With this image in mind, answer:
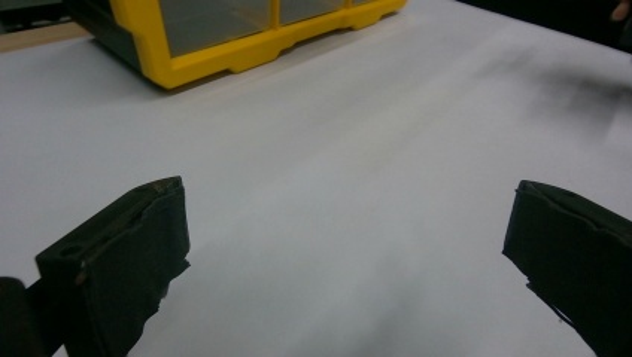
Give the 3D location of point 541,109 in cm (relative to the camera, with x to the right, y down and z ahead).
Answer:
(22.4, -6.9, 31.8)

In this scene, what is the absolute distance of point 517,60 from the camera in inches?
15.71

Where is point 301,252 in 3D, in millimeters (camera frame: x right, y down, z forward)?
(-8, 40, 175)

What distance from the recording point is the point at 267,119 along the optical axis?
10.15 inches

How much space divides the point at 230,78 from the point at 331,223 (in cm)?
18.3

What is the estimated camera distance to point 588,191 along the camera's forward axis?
0.780 ft

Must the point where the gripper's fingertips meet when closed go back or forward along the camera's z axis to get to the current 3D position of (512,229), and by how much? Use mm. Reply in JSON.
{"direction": "back", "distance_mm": 26}

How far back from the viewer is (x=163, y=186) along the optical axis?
0.082 metres

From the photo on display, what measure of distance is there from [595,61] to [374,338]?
49.2 cm

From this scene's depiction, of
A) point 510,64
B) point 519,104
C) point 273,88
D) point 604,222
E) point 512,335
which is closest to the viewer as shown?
point 604,222

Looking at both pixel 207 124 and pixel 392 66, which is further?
pixel 392 66

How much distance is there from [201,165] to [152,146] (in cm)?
4.0

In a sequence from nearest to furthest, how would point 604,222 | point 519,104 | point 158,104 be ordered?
point 604,222 → point 158,104 → point 519,104

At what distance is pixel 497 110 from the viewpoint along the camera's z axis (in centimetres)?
30.6

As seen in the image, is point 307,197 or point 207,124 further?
point 207,124

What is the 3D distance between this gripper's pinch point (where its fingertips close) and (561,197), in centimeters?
6.1

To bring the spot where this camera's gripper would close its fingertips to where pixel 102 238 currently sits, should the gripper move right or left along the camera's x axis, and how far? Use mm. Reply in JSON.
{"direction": "left", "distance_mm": 50}

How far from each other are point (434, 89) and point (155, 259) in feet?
1.021

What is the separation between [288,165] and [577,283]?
6.81 inches

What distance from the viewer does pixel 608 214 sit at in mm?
69

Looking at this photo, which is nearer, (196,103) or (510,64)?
(196,103)

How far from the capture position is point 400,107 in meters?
0.291

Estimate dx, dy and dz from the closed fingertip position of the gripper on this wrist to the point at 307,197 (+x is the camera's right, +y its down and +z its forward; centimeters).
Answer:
(-1.5, 0.4, 9.0)

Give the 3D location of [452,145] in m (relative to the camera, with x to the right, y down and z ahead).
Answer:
(0.110, -0.027, 0.260)

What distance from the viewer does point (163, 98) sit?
0.861ft

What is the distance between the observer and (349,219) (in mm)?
195

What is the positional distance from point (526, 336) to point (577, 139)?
0.708 ft
